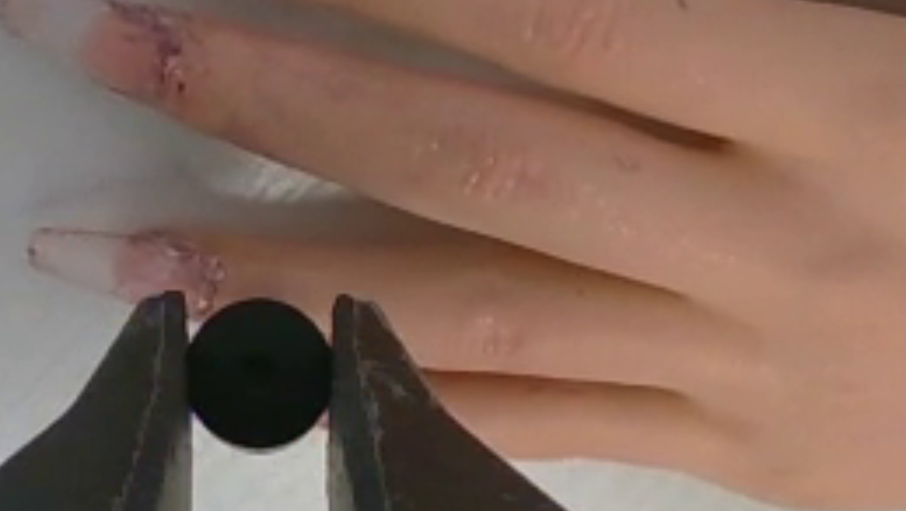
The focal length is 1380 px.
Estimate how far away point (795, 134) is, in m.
0.161
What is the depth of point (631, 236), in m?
0.164
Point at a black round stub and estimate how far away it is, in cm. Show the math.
Position in the image: (260, 362)
Edge pixels: (258, 302), (258, 449)
Size in pixels = 449 - 302 = 147 px
Real size ≈ 1.6 cm
Distance from the camera = focal length × real size / size in pixels = 1380 × 1.6 / 147 = 15.0 cm
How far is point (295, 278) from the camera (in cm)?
17.5
